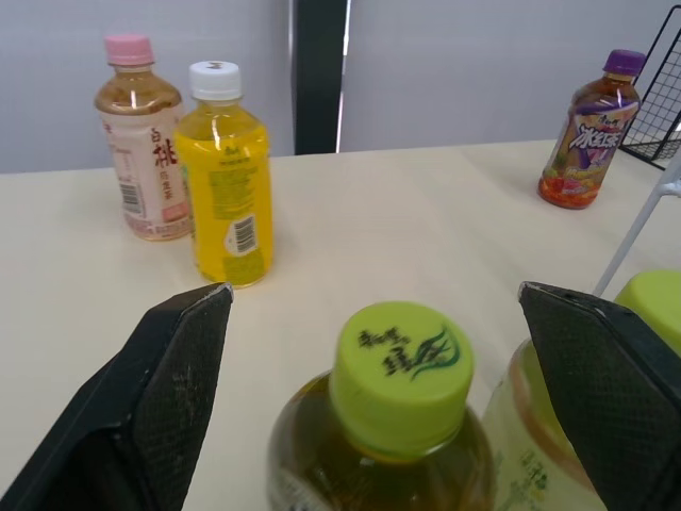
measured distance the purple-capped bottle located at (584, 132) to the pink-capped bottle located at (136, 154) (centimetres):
40.4
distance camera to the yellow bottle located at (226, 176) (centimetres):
26.0
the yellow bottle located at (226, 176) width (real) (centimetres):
5.4
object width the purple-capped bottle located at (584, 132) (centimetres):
5.8
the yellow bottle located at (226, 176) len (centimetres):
15.4
